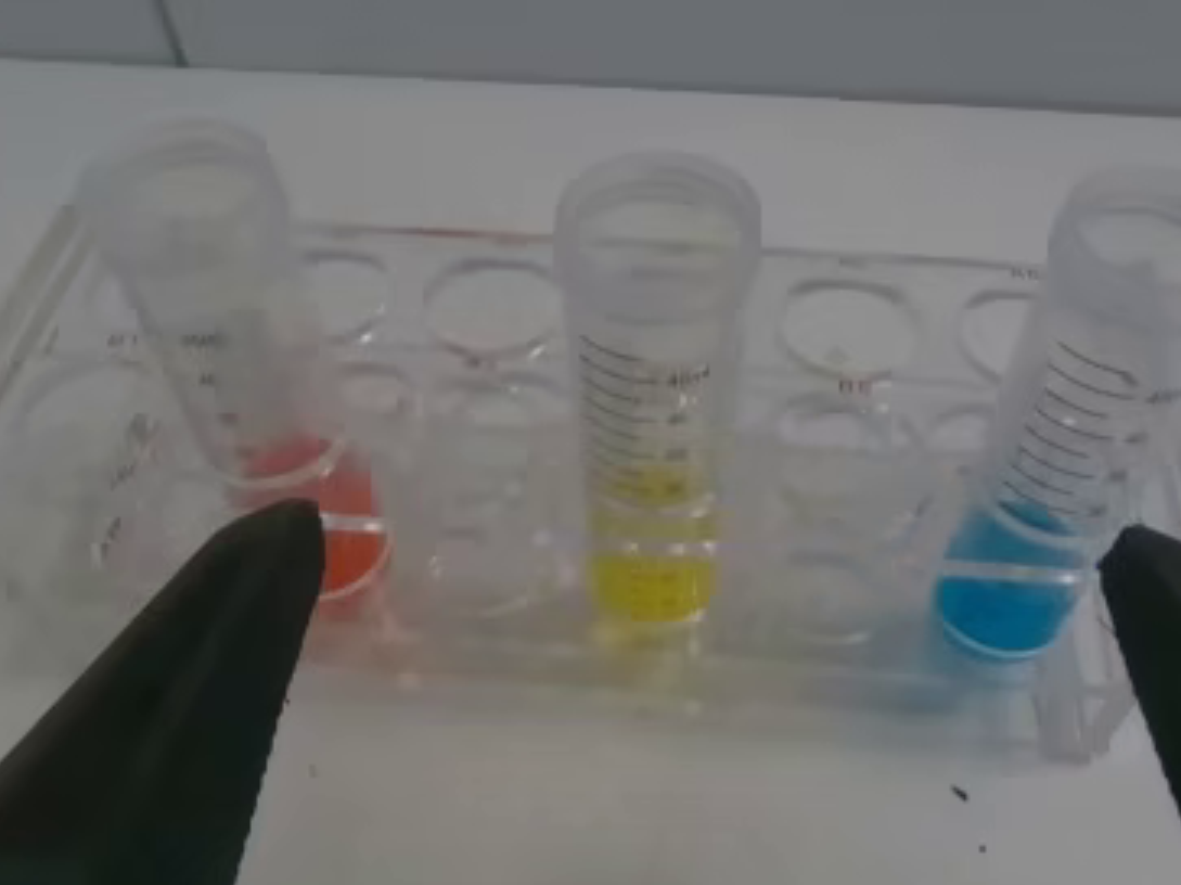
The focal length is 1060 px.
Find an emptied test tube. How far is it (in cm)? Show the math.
Location: (1163, 242)
Endpoints: (1008, 365), (1159, 456)
Size in the image = sqrt((1159 - 1008)^2 + (456 - 365)^2) = 176 px
True size ≈ 2.8 cm
Distance from the camera = focal length * true size / size in the image = 1060 * 2.8 / 176 = 16.9 cm
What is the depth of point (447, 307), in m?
0.318
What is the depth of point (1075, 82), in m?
0.372
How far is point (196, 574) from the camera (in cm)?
10.3
